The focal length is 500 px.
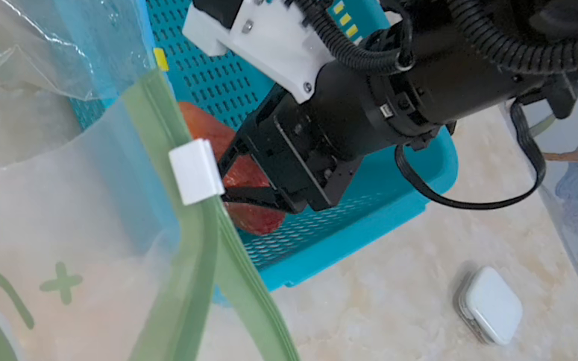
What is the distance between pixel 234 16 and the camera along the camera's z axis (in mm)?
290

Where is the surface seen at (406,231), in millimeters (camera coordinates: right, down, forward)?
(105, 50, 560)

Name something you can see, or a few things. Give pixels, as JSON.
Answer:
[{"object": "white slider", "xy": [195, 171]}]

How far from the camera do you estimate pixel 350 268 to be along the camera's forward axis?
496 millimetres

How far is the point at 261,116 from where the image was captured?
31.2 cm

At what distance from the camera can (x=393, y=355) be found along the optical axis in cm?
48.6

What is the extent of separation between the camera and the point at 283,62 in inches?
11.55

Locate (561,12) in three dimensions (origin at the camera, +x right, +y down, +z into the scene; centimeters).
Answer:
(8.4, -5.0, 22.1)

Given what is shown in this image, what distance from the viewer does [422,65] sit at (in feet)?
0.88

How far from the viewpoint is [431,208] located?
0.60 meters

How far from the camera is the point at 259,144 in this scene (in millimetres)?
299
